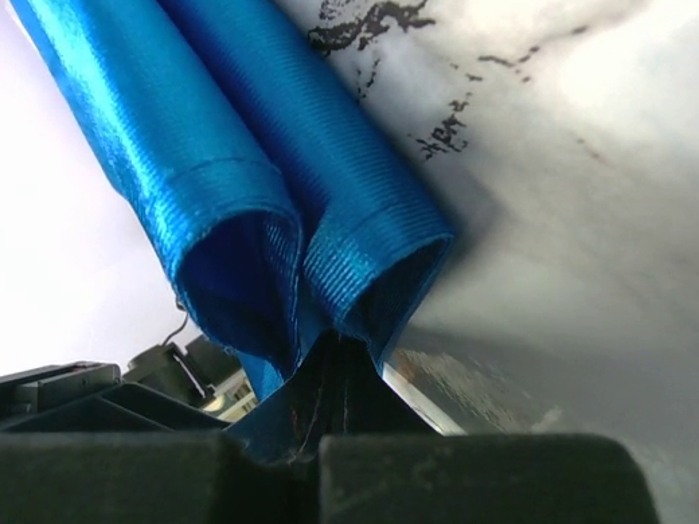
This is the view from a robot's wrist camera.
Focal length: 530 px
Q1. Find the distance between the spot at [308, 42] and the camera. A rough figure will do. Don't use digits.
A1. Three inches.

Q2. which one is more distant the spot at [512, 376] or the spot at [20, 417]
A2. The spot at [20, 417].

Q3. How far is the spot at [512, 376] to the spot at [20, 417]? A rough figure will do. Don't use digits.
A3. Eight inches.

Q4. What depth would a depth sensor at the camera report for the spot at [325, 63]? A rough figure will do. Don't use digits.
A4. Three inches.

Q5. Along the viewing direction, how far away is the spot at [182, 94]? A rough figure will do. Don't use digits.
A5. Three inches.

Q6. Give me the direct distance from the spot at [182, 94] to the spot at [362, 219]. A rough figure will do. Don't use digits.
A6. One inch.

